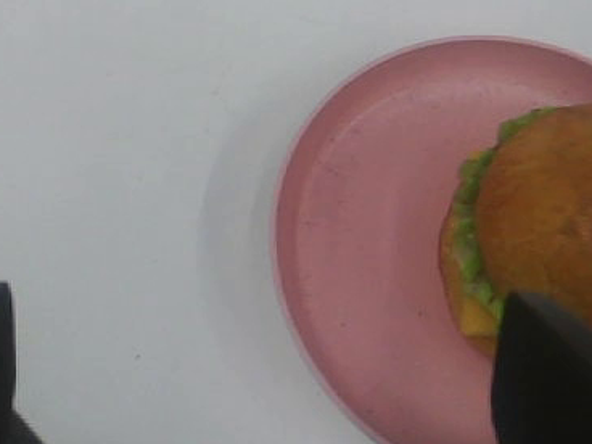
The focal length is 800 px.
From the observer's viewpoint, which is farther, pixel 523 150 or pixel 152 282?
pixel 152 282

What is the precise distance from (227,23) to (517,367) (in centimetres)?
34.3

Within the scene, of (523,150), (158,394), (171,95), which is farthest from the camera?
(171,95)

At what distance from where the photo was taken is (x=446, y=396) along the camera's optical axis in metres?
0.354

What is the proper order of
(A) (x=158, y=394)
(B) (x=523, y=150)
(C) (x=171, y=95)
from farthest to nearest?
(C) (x=171, y=95)
(A) (x=158, y=394)
(B) (x=523, y=150)

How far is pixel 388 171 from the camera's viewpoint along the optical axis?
388 mm

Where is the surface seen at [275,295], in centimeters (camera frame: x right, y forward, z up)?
(-0.9, 37.4, -3.3)

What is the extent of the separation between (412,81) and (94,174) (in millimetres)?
165

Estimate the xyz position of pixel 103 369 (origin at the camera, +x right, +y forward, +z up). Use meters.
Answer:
(-0.086, 0.365, -0.065)

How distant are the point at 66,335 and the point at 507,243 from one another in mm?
200

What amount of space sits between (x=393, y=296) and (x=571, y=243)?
100mm

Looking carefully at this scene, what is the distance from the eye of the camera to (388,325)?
0.364m

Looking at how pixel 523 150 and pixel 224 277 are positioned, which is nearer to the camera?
pixel 523 150

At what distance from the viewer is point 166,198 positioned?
392 mm

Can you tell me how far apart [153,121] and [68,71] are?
0.187ft

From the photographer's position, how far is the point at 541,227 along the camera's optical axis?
293 millimetres

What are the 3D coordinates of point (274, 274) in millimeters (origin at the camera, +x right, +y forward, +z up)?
(-10, 354, -23)

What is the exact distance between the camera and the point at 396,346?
36.1 cm

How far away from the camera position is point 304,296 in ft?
1.203

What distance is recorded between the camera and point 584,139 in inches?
11.81

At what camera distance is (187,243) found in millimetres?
384

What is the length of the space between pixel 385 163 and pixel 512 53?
83 millimetres
